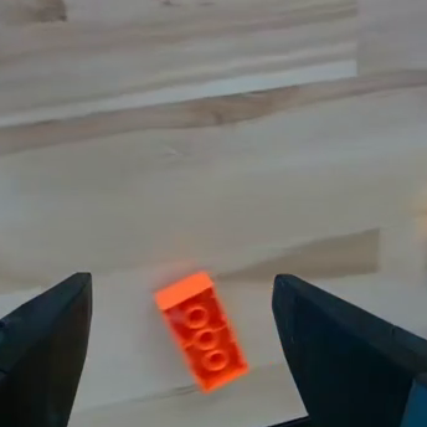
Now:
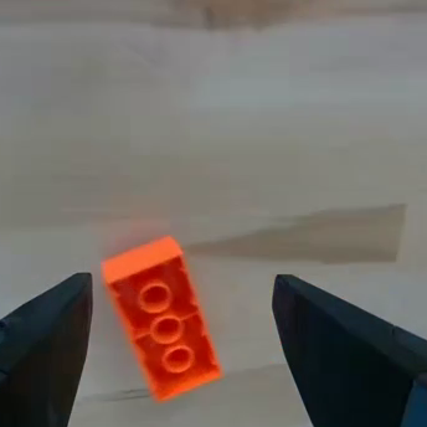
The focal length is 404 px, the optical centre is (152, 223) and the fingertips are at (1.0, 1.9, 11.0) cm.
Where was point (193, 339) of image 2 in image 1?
[225, 345]
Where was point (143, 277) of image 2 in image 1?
[187, 303]
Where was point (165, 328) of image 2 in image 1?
[205, 338]
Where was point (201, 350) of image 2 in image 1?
[232, 353]
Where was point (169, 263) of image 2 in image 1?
[204, 292]
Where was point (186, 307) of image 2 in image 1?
[218, 322]
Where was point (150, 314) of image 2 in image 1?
[194, 329]
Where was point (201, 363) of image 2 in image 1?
[233, 362]
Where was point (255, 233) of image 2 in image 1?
[266, 262]
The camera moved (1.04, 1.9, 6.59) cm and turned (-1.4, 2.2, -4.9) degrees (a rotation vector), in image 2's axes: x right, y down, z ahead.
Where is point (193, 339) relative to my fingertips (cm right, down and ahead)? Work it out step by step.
Match in image 1: (225, 345)
Lens distortion: small
Without the rotation = (225, 345) rotated by (1.4, -2.2, 4.9) degrees = (199, 339)
Shift in x = 199 - 193 = 6 px, too small to triangulate
Estimated depth ≈ 17.1 cm
Right of the camera = (x - centre x) * depth / focal length = (193 - 152) * 17.1 / 404 = 1.7 cm
Down from the camera = (y - centre y) * depth / focal length = (339 - 223) * 17.1 / 404 = 4.9 cm
From the fingertips = (right, down, depth) - fingertips = (1.7, 4.9, 17.1) - (1.0, 1.9, 11.0) = (0.7, 3.0, 6.1) cm
Between the fingers? no
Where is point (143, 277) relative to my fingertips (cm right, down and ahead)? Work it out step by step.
Match in image 1: (187, 303)
Lens distortion: small
Without the rotation = (187, 303) rotated by (1.4, -2.2, 4.9) degrees = (165, 295)
Shift in x = 165 - 143 = 22 px
Pixels from centre = 165 - 152 = 13 px
Depth = (focal length * move right - pixels from centre * move ahead) / shift = (404 * 1.04 - 13 * 6.59) / 22 = (420.16 - 85.67) / 22 = 334.49 / 22 = 15.2 cm
Right of the camera = (x - centre x) * depth / focal length = (143 - 152) * 15.2 / 404 = -0.3 cm
Down from the camera = (y - centre y) * depth / focal length = (277 - 223) * 15.2 / 404 = 2.0 cm
From the fingertips = (right, down, depth) - fingertips = (-0.3, 2.0, 15.2) - (1.0, 1.9, 11.0) = (-1.3, 0.1, 4.2) cm
Between the fingers? no
